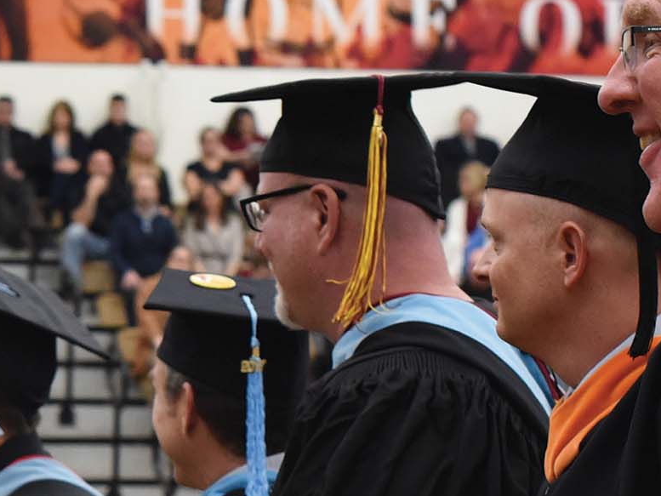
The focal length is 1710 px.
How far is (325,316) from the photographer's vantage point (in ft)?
12.8

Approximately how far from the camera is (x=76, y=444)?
1494 centimetres

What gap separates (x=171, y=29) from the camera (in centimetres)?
1954

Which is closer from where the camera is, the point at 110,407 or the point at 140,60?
the point at 110,407

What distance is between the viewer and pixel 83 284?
16.5 meters

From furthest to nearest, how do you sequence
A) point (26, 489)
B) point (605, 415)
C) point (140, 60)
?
1. point (140, 60)
2. point (26, 489)
3. point (605, 415)

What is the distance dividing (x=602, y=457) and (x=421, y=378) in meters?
1.05

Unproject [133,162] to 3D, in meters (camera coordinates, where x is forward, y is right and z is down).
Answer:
(17.72, -2.04, -0.88)

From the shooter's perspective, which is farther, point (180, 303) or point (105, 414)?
point (105, 414)

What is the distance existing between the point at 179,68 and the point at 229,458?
15.2 m

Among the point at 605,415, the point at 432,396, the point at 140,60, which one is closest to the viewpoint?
the point at 605,415

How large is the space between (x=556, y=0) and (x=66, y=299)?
7711 millimetres

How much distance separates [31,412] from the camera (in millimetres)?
4722

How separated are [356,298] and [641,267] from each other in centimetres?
79

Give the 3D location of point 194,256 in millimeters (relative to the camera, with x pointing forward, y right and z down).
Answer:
(15869, -1260, 79)

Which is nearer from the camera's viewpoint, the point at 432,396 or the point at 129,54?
the point at 432,396

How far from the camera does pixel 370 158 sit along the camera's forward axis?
12.4ft

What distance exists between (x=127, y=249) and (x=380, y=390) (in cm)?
1277

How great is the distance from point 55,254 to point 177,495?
3.77 m

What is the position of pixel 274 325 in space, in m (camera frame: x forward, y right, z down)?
(4.62, -0.15, 0.21)

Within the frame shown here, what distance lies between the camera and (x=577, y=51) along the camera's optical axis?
20736 mm

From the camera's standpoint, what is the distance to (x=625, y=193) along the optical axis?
127 inches

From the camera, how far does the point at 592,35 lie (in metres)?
20.7
